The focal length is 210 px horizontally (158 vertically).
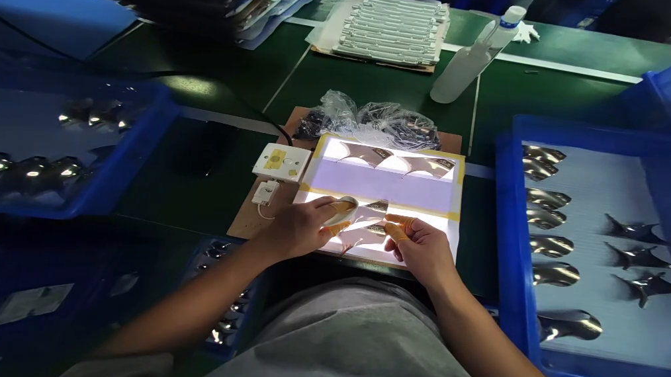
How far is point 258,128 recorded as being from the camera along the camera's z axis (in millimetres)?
466

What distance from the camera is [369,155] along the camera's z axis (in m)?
0.401

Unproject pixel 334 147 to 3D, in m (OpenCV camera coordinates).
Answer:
(-0.001, -0.110, 0.419)

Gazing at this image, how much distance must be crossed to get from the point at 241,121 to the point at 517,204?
0.585 metres

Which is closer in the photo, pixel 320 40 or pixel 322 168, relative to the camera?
pixel 322 168

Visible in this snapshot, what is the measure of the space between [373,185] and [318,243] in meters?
0.183

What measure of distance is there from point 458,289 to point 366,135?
33.9 centimetres

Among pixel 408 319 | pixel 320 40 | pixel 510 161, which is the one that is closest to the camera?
pixel 408 319

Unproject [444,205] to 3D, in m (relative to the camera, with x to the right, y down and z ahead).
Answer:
(0.201, 0.041, 0.383)

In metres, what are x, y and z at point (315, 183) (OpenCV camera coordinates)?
(-0.038, -0.015, 0.416)

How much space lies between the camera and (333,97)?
15.96 inches

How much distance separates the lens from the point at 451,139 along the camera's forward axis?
0.467 meters

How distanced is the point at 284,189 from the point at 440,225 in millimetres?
304

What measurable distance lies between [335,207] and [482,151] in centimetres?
41.6

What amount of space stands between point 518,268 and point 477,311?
5.74 inches

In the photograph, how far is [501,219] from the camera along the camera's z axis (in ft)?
1.281

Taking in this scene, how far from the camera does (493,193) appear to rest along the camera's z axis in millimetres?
431

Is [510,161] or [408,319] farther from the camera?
[510,161]

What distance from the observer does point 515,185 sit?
36.3 cm

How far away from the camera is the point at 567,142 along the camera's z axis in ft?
1.519

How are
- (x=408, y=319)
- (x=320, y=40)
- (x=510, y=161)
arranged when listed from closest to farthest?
(x=408, y=319), (x=510, y=161), (x=320, y=40)

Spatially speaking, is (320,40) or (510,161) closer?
(510,161)

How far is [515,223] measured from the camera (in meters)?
0.347
